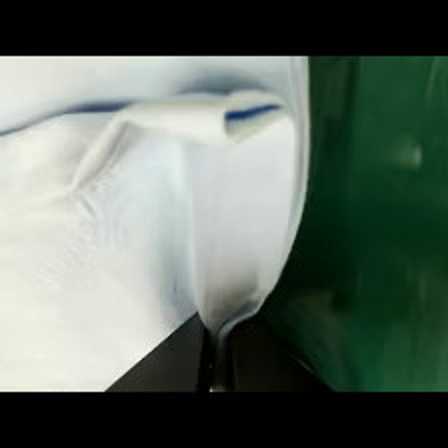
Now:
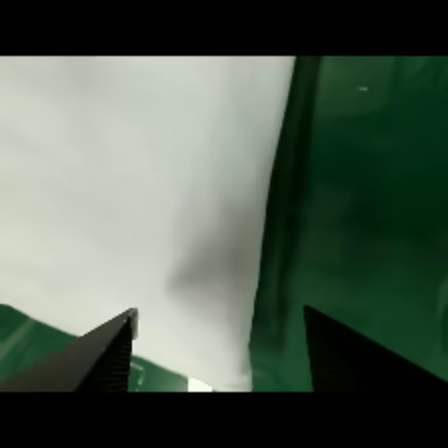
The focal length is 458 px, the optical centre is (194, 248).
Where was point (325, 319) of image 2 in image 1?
on the gripper
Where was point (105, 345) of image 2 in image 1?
on the gripper
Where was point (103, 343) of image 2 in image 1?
on the gripper
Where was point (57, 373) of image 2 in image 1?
on the gripper
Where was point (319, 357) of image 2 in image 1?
on the gripper
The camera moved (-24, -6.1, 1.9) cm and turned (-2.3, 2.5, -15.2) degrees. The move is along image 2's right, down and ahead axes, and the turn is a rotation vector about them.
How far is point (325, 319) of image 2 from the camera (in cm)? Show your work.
In image 1: it moves with the camera, so can't triangulate
Depth ≈ 14.9 cm
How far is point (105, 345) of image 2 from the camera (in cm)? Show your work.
In image 1: it moves with the camera, so can't triangulate
Depth ≈ 13.4 cm
